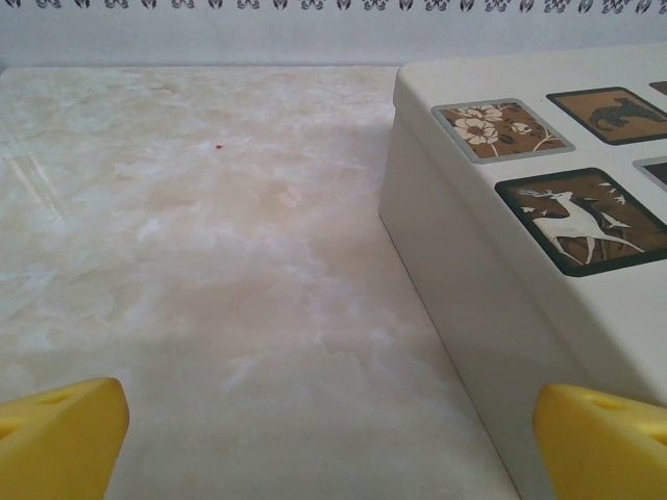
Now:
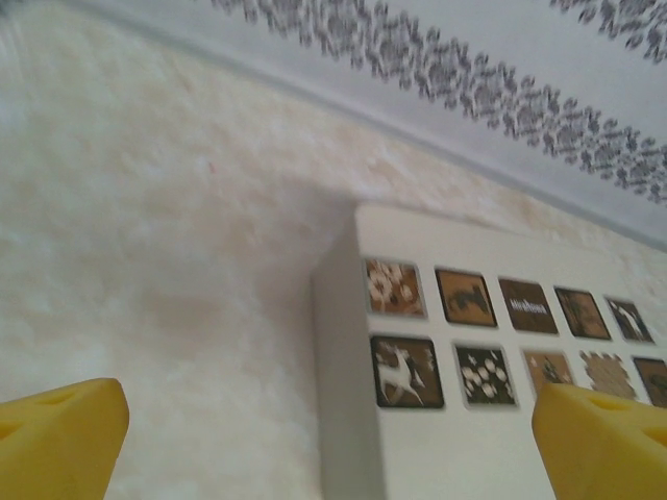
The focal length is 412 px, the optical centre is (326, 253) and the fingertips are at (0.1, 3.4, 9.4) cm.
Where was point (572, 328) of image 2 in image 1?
out of view
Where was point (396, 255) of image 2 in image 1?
[481, 98]
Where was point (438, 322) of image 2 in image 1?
[594, 147]
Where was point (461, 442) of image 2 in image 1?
out of view
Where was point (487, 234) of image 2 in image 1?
[590, 52]
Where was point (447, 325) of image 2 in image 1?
[612, 147]
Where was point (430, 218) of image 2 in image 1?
[503, 55]
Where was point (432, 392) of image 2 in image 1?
[650, 233]
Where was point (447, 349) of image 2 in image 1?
[634, 173]
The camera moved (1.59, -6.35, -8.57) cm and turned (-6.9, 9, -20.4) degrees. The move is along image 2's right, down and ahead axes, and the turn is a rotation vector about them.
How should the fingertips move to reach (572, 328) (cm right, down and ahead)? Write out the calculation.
Match in image 1: out of view, so can't triangulate
Depth by eye ≈ 27.7 cm
Right of the camera ≈ 16.8 cm
Down from the camera ≈ 5.1 cm
Offset = (right, down, depth) − fingertips = (16.8, 5.1, 27.7) − (0.1, 3.4, 9.4) = (16.7, 1.7, 18.3) cm
Between the fingers? no
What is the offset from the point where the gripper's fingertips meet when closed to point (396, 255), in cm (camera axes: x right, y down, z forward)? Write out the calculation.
Match in image 1: (481, 98)
Lens distortion: small
Corrected for the turn = (481, 98) rotated by (6.9, -9, 20.4) degrees = (469, 103)
Disparity in y = 103 − 255 = -152 px
Pixels from centre = 103 − 253 = -150 px
Depth = (focal length × move down − pixels from centre × move ahead) / disparity = (412 × (-6.35) − (-150) × (-8.57)) / (-152) = (-2616.2 − 1285.5) / (-152) = -3901.7 / (-152) = 25.7 cm
Right of the camera = (x − centre x) × depth / focal length = (396 − 326) × 25.7 / 412 = 4.4 cm
Down from the camera = (y − centre y) × depth / focal length = (255 − 253) × 25.7 / 412 = 0.1 cm
Offset = (right, down, depth) − fingertips = (4.4, 0.1, 25.7) − (0.1, 3.4, 9.4) = (4.3, -3.3, 16.3) cm
Between the fingers? no
